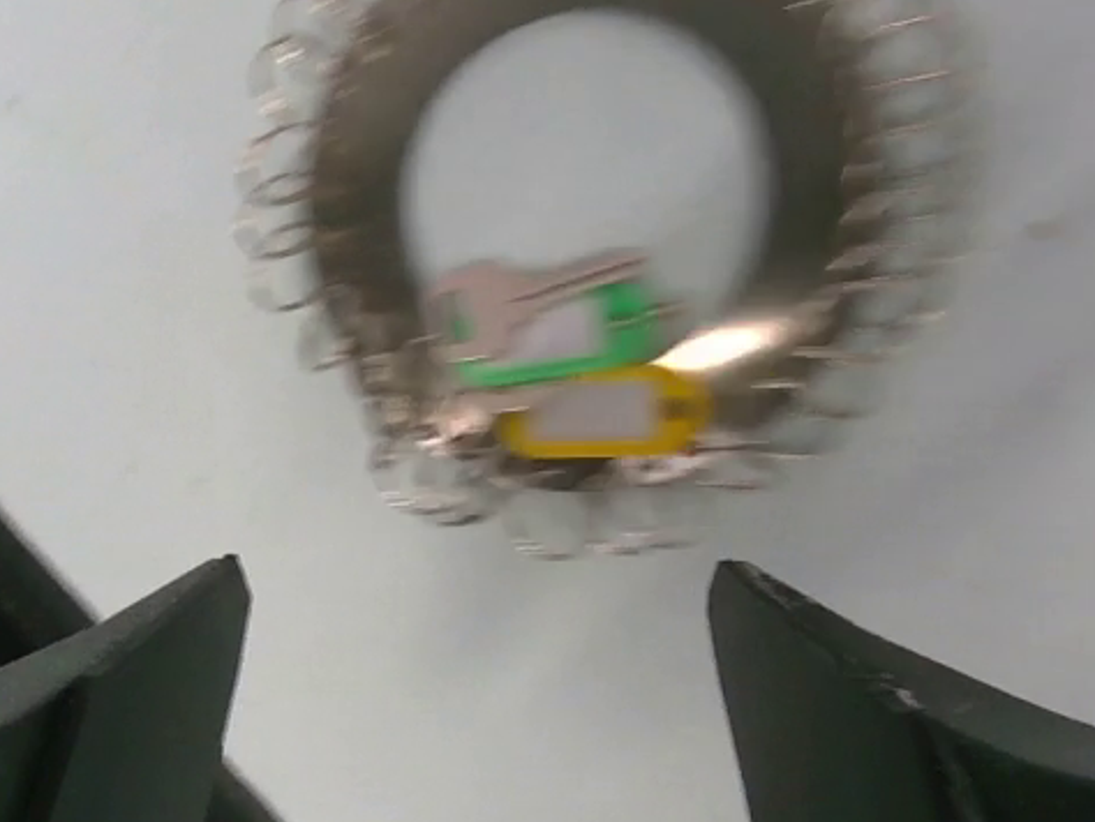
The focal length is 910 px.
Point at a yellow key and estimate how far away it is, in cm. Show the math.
Location: (645, 409)
Edges: (499, 418), (709, 408)
Size in the image = √((709 − 499)² + (418 − 408)²) = 210 px
Real size ≈ 5.1 cm
Distance = focal length × real size ÷ size in the image = 910 × 5.1 ÷ 210 = 22.1 cm
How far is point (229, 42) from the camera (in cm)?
23.6
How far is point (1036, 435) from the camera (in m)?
0.199
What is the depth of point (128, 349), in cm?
25.5
